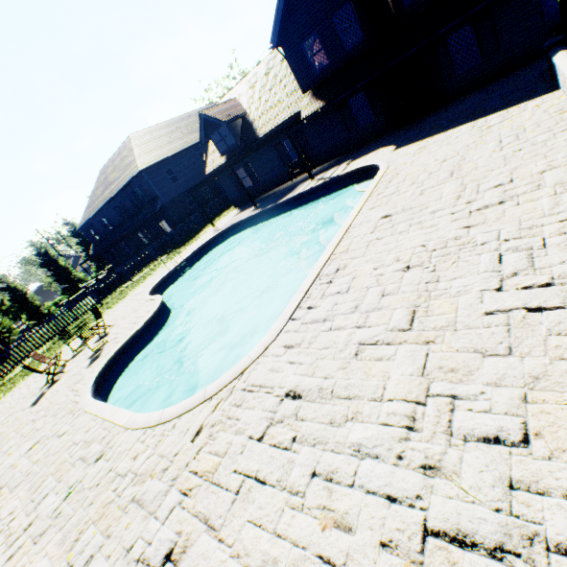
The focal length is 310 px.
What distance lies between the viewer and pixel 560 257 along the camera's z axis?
3.58 m

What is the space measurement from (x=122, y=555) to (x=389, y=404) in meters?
3.48

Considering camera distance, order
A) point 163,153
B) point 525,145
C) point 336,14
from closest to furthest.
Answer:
point 525,145 → point 336,14 → point 163,153

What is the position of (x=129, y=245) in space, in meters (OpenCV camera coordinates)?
(-19.10, -4.80, 38.07)

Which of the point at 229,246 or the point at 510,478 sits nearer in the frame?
the point at 510,478

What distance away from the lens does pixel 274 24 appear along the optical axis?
15343mm

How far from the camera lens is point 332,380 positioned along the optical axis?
13.2 feet

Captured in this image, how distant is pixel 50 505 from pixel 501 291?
7.53 m

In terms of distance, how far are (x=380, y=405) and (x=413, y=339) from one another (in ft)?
3.20

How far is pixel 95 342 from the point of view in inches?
516

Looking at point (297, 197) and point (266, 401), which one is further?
point (297, 197)

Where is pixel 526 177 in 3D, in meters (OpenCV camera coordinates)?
(4.34, -1.89, 5.37)

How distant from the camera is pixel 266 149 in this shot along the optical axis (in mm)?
20695

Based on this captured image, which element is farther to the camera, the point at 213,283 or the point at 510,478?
the point at 213,283

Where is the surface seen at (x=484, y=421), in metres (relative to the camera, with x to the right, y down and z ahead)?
(1.72, 1.18, 2.66)

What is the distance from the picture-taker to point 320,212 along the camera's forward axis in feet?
52.0

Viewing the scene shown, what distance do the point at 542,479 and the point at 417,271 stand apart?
3.15 meters

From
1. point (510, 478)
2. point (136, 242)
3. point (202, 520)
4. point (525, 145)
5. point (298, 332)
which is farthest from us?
point (136, 242)

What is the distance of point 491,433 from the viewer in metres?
2.56

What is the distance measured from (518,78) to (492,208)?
1017 cm

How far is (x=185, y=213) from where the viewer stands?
31.0m

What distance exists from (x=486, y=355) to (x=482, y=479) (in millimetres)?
1212

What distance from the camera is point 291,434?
3681mm
